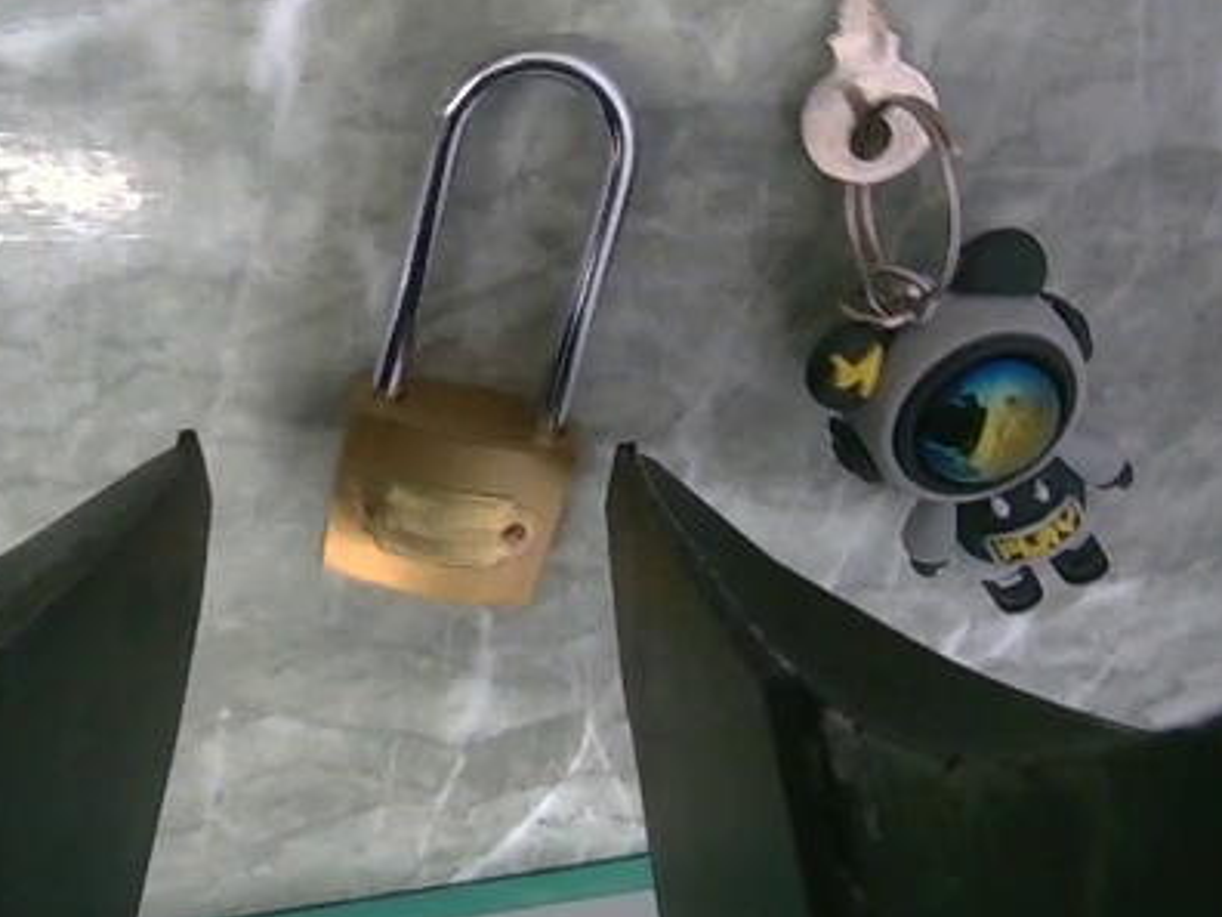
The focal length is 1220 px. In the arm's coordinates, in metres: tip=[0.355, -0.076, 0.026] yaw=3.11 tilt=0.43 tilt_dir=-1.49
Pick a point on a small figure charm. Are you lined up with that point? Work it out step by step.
Small figure charm: at (970, 421)
Going straight down, the gripper lands at: (405, 458)
Error right in the picture ≈ 0.065 m
Error up in the picture ≈ 0.013 m
Picture right, in the arm's axes = (cos(yaw), sin(yaw)) = (cos(3.11), sin(3.11)) = (-1.000, 0.032)
Picture up, in the arm's axes = (-sin(yaw), cos(yaw)) = (-0.032, -1.000)
Move = error right × picture right + error up × picture up = 0.065 × (-1.000, 0.032) + 0.013 × (-0.032, -1.000) = (-0.065, -0.011) m
Target = tip + move = (0.355, -0.076) + (-0.065, -0.011) = (0.290, -0.087) m
Distance to move = √((-0.065)² + (-0.011)²) = 0.066 m
Lined up (within 0.02 m)? 0.066 ≥ 0.02, so no
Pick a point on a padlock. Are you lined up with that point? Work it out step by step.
Padlock: at (455, 473)
Going straight down, the gripper lands at: (405, 458)
Error right in the picture ≈ 0.007 m
Error up in the picture ≈ -0.002 m
Picture right, in the arm's axes = (cos(yaw), sin(yaw)) = (cos(3.11), sin(3.11)) = (-1.000, 0.032)
Picture up, in the arm's axes = (-sin(yaw), cos(yaw)) = (-0.032, -1.000)
Move = error right × picture right + error up × picture up = 0.007 × (-1.000, 0.032) + (-0.002) × (-0.032, -1.000) = (-0.007, 0.002) m
Target = tip + move = (0.355, -0.076) + (-0.007, 0.002) = (0.348, -0.074) m
Distance to move = √((-0.007)² + 0.002²) = 0.007 m
Lined up (within 0.02 m)? 0.007 < 0.02, so yes
